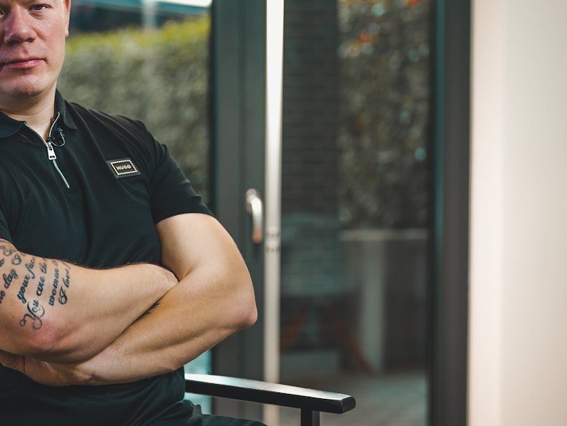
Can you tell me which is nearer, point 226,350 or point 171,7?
point 226,350

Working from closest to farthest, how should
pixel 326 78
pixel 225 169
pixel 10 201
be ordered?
pixel 10 201
pixel 225 169
pixel 326 78

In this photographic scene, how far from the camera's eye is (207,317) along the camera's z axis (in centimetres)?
160

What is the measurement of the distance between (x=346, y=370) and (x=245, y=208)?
109cm

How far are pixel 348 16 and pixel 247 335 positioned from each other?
56.0 inches

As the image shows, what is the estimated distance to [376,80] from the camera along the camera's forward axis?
3813 mm

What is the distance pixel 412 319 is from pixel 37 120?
250 cm

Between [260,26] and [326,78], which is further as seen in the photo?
[326,78]

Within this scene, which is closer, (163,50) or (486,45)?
(486,45)

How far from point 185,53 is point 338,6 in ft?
7.86

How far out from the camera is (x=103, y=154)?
5.63 ft

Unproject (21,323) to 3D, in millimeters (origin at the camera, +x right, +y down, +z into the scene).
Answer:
(-407, 172, 1344)

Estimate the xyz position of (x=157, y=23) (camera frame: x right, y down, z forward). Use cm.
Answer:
(-80, -119, 556)

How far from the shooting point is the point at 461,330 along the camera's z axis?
3113 millimetres

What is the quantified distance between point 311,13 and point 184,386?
1.92 meters

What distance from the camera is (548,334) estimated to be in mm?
3044

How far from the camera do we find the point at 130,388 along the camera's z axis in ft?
5.03

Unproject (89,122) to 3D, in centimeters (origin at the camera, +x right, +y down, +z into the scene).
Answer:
(-40, -19, 179)

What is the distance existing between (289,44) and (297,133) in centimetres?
32

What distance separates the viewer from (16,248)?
4.79 feet

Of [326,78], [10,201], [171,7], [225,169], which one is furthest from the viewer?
[171,7]

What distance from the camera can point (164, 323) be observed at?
1537 mm

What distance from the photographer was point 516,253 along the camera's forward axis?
2.99 meters
